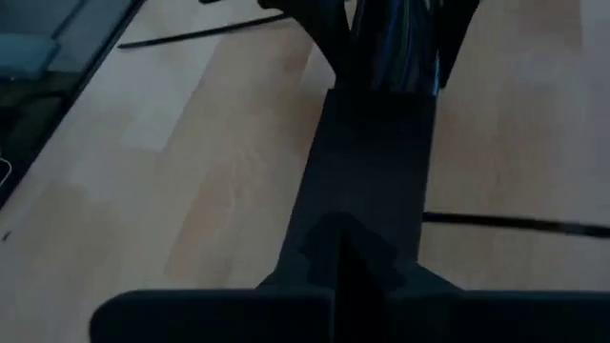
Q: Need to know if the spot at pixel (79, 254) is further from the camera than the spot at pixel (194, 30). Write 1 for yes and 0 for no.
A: 0
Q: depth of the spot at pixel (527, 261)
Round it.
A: 15 cm from the camera.
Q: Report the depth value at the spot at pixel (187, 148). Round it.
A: About 23 cm.
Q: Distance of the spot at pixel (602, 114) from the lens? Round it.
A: It's about 18 cm away.
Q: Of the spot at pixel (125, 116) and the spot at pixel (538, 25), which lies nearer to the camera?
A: The spot at pixel (538, 25).
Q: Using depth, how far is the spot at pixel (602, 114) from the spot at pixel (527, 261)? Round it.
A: My estimate is 10 cm.
